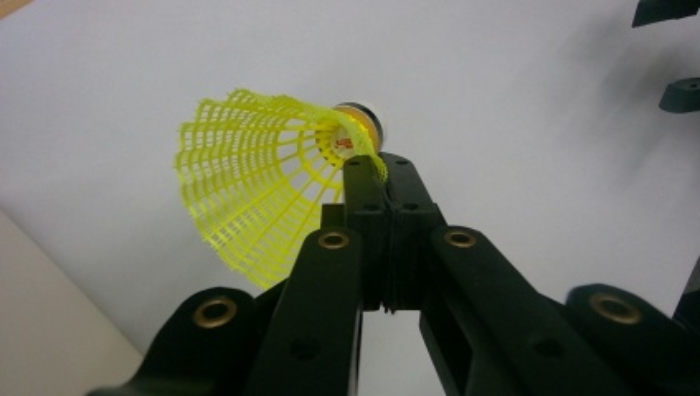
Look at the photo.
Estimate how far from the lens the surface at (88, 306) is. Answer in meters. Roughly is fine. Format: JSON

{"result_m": 0.20}

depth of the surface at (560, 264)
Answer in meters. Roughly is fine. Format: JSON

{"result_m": 0.25}

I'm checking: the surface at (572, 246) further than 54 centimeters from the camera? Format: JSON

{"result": false}

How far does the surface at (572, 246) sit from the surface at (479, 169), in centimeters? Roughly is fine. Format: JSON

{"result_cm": 8}

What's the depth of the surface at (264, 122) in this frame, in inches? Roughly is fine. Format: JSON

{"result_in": 6}

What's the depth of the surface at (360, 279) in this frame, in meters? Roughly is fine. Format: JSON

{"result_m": 0.07}

